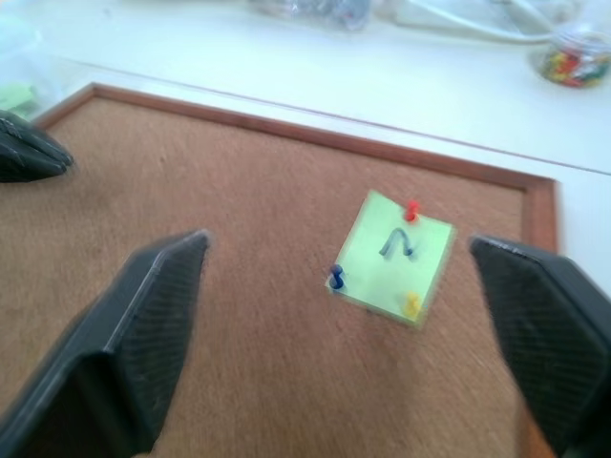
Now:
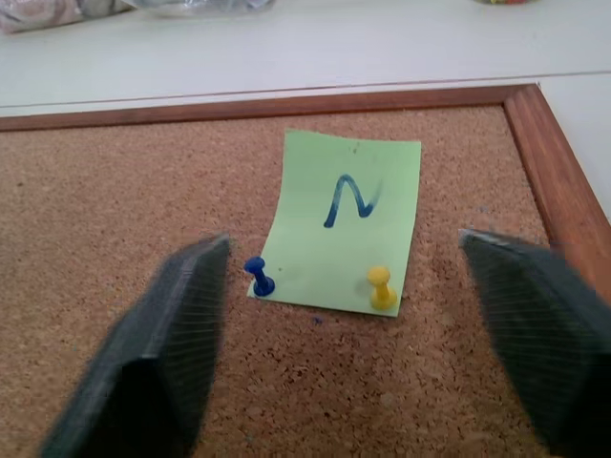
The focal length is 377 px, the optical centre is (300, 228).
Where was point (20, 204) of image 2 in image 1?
[164, 177]
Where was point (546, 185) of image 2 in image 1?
hidden
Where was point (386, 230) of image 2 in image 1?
[419, 265]
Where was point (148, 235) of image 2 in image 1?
[260, 226]
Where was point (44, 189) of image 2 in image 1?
[181, 168]
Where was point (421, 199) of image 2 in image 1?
[447, 250]
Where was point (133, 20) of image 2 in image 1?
[238, 9]
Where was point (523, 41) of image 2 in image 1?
[560, 131]
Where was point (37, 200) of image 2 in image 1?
[177, 177]
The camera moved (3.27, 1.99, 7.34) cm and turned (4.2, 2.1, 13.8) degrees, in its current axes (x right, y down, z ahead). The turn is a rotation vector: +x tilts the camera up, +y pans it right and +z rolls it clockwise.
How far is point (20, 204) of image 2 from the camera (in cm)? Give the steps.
Same point in image 1: (164, 177)
Lens distortion: small
Corrected for the turn = (164, 177) rotated by (-4.2, -2.1, -13.8) degrees = (144, 240)
Shift in x = 144 − 20 = 124 px
Pixels from centre = 144 − 300 = -156 px
Depth = (focal length × move right − pixels from centre × move ahead) ÷ shift = (377 × 3.27 − (-156) × 7.34) ÷ 124 = (1232.79 − (-1145.04)) ÷ 124 = 2377.83 ÷ 124 = 19.2 cm
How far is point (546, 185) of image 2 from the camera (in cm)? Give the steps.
Same point in image 1: hidden, so can't triangulate
Estimated depth ≈ 13.8 cm
